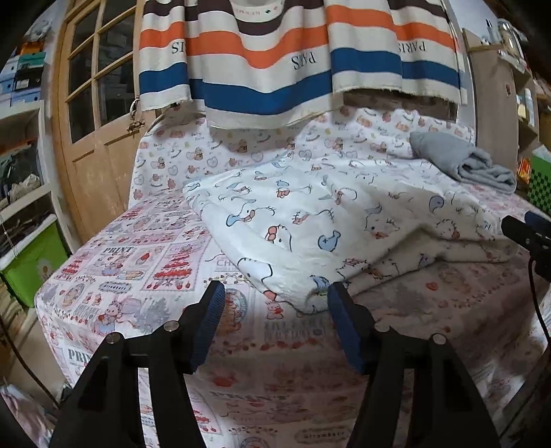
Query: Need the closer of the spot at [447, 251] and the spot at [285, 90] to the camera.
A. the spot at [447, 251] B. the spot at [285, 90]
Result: A
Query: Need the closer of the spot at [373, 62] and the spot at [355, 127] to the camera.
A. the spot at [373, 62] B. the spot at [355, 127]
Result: A
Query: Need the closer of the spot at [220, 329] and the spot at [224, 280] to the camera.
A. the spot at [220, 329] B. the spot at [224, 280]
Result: A
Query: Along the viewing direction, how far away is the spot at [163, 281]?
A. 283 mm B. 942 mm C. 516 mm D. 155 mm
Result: D
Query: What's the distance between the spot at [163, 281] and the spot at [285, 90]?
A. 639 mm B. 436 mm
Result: B
